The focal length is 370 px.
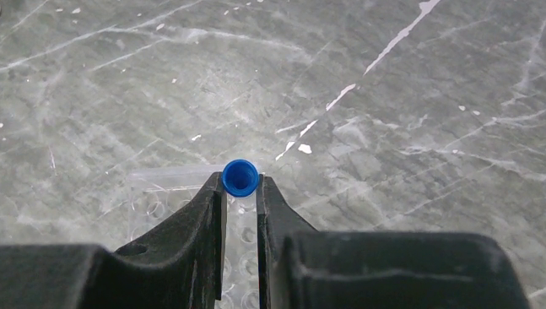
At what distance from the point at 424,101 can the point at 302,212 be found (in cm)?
12.3

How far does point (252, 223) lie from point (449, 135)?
152mm

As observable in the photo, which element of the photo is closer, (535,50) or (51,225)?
(51,225)

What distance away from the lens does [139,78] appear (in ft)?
0.85

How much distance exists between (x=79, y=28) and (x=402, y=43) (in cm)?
24.8

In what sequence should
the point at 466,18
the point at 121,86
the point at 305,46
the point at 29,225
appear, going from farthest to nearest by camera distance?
the point at 466,18 → the point at 305,46 → the point at 121,86 → the point at 29,225

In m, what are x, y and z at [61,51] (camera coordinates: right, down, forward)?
(-0.157, -0.076, 0.260)

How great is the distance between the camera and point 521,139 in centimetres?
26.6

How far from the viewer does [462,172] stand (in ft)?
0.84

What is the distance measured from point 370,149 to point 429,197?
0.162ft

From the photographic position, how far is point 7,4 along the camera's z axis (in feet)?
0.88

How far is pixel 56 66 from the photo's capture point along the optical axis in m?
0.26

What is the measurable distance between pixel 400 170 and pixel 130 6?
236mm

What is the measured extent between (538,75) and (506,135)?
0.06m

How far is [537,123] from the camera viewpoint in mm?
271

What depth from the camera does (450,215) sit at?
24.5 cm

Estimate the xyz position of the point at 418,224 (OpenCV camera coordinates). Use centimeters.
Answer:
(9.3, 4.5, 24.2)

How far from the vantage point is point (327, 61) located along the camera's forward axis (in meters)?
0.28

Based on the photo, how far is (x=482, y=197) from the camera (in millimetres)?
251

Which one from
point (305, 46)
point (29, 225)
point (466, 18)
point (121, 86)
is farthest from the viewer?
point (466, 18)

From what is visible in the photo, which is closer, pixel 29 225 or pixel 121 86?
pixel 29 225

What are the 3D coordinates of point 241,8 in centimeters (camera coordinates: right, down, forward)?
(-2.5, -11.6, 28.3)

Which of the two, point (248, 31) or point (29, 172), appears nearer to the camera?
point (29, 172)
